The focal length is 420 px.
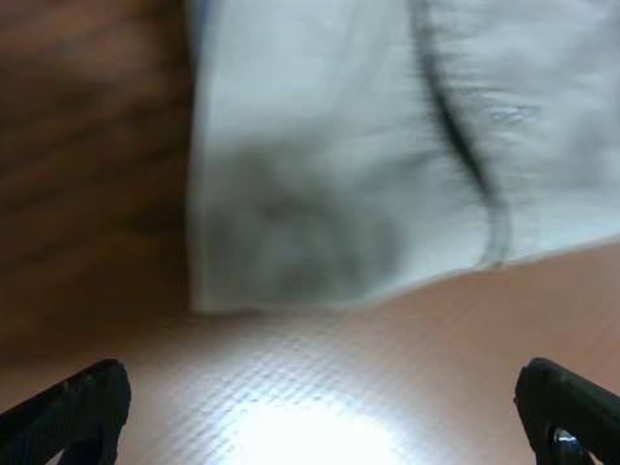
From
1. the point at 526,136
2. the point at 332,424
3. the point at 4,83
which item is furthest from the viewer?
the point at 526,136

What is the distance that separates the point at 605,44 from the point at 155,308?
0.225 metres

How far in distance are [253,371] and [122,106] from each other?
3.70 inches

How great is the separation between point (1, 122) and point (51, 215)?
29mm

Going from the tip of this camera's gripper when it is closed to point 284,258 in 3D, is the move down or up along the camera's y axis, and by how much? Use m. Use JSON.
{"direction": "up", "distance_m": 0.025}

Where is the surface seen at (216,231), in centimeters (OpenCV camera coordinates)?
(-3.0, 0.0, 13.8)

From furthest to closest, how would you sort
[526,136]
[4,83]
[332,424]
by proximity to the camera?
[526,136] > [332,424] > [4,83]

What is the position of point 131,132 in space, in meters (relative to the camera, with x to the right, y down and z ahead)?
(-0.055, -0.031, 0.131)

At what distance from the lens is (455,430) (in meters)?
0.165

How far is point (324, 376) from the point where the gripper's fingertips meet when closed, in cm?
5.6

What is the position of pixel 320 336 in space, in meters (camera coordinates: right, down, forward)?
(0.004, 0.037, 0.148)

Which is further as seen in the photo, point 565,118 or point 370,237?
point 565,118

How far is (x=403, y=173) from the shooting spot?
0.157 meters

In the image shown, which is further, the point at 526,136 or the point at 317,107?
the point at 526,136

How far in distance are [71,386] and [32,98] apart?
0.289 ft

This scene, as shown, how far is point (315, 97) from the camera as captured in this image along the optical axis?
5.87 inches

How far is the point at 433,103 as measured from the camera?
0.529 ft

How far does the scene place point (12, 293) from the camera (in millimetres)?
119

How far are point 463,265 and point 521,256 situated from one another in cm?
3.0

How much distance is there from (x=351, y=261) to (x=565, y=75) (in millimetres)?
131

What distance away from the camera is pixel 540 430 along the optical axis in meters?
0.086

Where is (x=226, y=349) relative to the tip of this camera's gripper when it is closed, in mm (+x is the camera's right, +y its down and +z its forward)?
(-30, 4, 43)

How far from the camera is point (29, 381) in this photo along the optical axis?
12.0 centimetres

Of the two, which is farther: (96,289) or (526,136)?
(526,136)

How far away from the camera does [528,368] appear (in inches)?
3.59

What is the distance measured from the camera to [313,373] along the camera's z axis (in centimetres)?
14.7

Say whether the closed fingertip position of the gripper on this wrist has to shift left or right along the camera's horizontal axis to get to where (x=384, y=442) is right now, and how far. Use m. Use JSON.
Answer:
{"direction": "right", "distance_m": 0.025}
